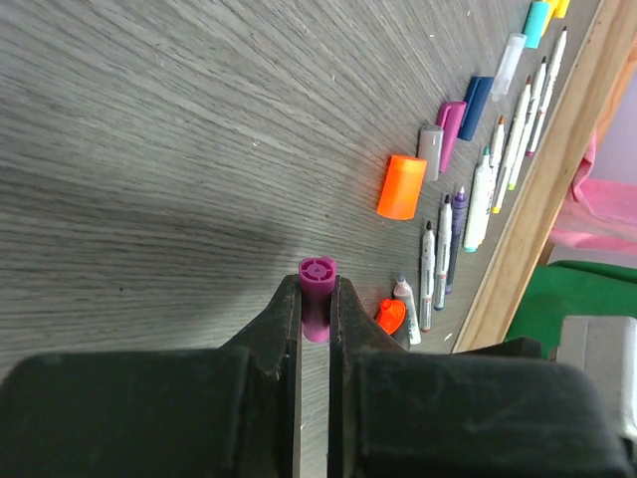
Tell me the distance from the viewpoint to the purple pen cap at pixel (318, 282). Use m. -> Roughly 0.123m.
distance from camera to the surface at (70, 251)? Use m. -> Around 0.091m.
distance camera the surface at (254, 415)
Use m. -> Somewhere near 0.042m.
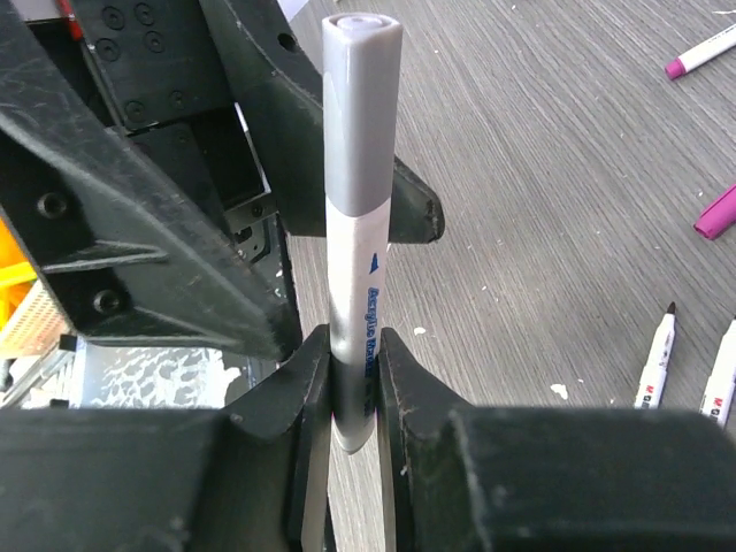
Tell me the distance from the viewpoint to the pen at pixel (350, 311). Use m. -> Roughly 0.098m.
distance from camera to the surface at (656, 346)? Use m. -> Around 0.228m.
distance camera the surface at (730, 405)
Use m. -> Somewhere near 0.206m.
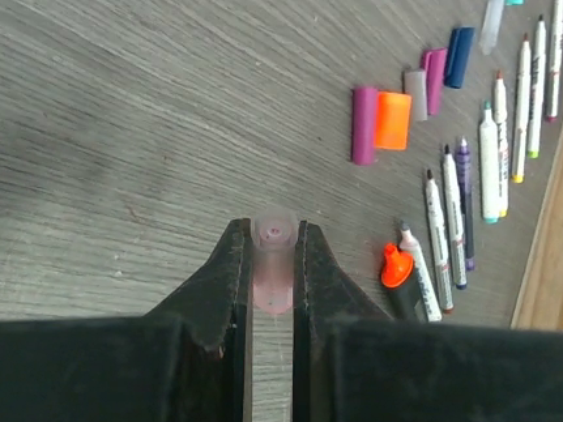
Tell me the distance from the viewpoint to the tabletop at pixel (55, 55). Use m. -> Roughly 0.150m.
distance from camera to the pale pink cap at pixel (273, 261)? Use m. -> Around 0.126m.
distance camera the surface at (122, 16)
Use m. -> Somewhere near 0.163m.
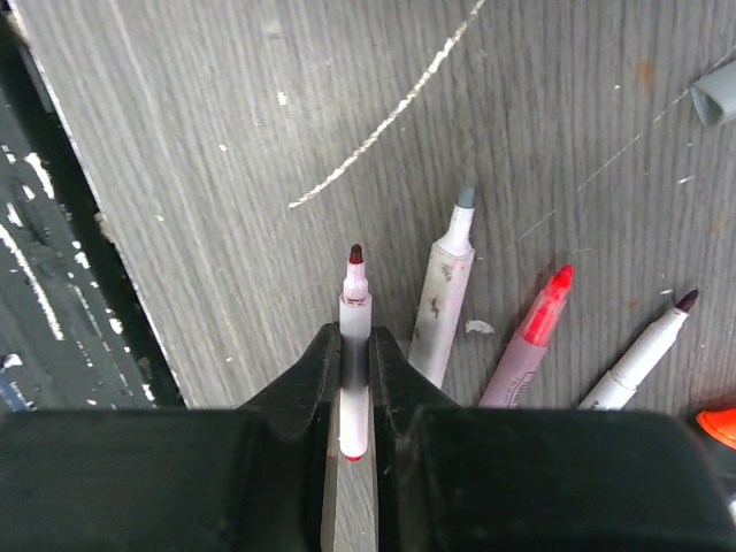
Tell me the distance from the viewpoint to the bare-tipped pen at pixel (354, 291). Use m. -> Roughly 0.125m.
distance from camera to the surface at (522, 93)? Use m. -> Around 0.118m.
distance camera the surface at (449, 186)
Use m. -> Somewhere near 0.130m.
